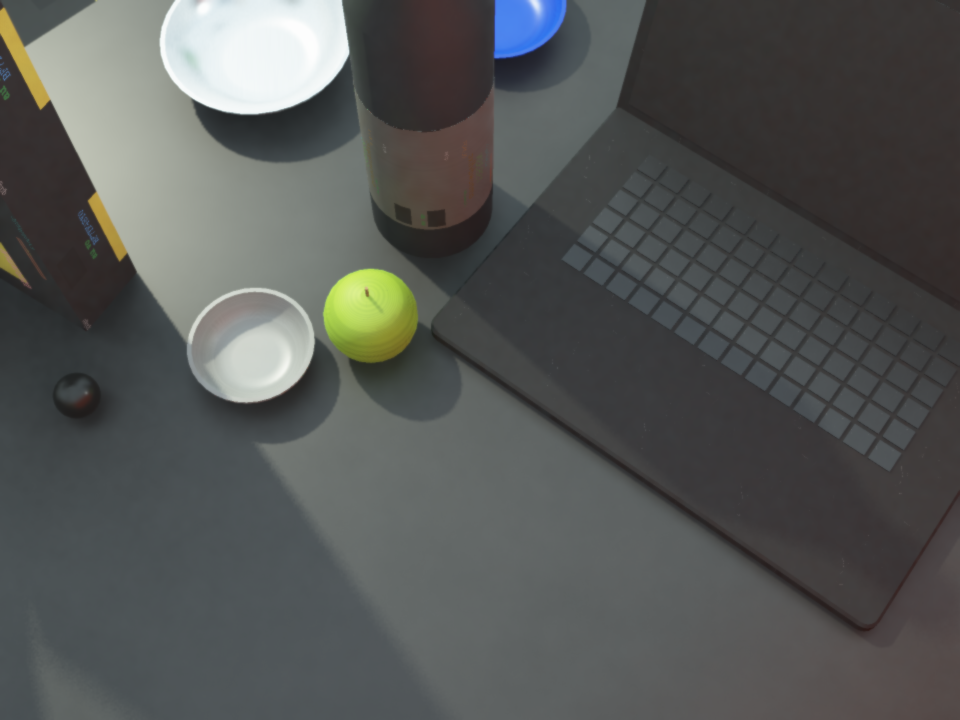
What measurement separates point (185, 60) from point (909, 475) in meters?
0.60

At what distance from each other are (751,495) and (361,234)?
1.087ft

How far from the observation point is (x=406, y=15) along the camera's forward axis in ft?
2.27

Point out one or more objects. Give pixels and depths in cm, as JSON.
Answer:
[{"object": "laptop", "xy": [757, 284], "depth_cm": 88.8}, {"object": "bowl", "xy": [250, 345], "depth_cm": 87.8}]

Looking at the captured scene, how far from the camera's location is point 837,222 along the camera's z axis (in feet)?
2.94

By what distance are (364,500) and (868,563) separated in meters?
0.33

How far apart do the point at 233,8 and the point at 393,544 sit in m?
0.45

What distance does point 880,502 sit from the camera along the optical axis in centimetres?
82.1

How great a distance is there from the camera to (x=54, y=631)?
79.8 centimetres

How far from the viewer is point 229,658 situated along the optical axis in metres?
0.79

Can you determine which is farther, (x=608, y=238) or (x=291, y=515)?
(x=608, y=238)

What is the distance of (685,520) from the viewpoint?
82.8cm

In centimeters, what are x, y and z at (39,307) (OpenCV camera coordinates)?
(-31.0, -3.7, 89.6)

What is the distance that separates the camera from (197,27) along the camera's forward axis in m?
0.98

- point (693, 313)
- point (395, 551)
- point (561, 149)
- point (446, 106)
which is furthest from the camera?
point (561, 149)

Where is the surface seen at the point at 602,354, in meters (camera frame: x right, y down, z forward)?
(0.083, -0.004, 0.866)

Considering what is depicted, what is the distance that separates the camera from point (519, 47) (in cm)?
98.5

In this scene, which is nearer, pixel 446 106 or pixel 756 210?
pixel 446 106
